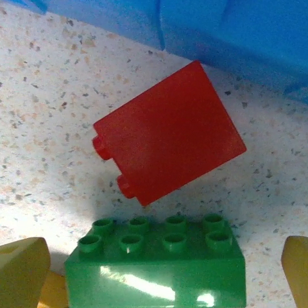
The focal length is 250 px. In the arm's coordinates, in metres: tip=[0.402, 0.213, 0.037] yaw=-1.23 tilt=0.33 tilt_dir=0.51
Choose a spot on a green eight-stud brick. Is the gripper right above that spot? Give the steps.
Green eight-stud brick: pixel (155, 261)
Where the gripper would land: (165, 249)
Offset right in the image ≈ -0.003 m
Offset up in the image ≈ -0.001 m
Image right, in the arm's axes = (cos(yaw), sin(yaw)) = (cos(-1.23), sin(-1.23)) = (0.334, -0.942)
Image up, in the arm's axes = (-sin(yaw), cos(yaw)) = (0.942, 0.334)
Move = offset right × image right + offset up × image up = -0.003 × (0.334, -0.942) + (-0.001) × (0.942, 0.334) = (-0.002, 0.002) m
New position = tip + move = (0.402, 0.213) + (-0.002, 0.002) = (0.400, 0.215) m
Length of the move = √((-0.002)² + 0.002²) = 0.003 m
Lined up (within 0.02 m)? 0.003 < 0.02, so yes
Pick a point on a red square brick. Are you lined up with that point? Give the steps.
Red square brick: pixel (170, 133)
Where the gripper would land: (165, 249)
Offset right in the image ≈ 0.002 m
Offset up in the image ≈ 0.043 m
Image right, in the arm's axes = (cos(yaw), sin(yaw)) = (cos(-1.23), sin(-1.23)) = (0.334, -0.942)
Image up, in the arm's axes = (-sin(yaw), cos(yaw)) = (0.942, 0.334)
Move = offset right × image right + offset up × image up = 0.002 × (0.334, -0.942) + 0.043 × (0.942, 0.334) = (0.041, 0.012) m
New position = tip + move = (0.402, 0.213) + (0.041, 0.012) = (0.443, 0.225) m
Length of the move = √(0.041² + 0.012²) = 0.043 m
Lined up (within 0.02 m)? 0.043 ≥ 0.02, so no
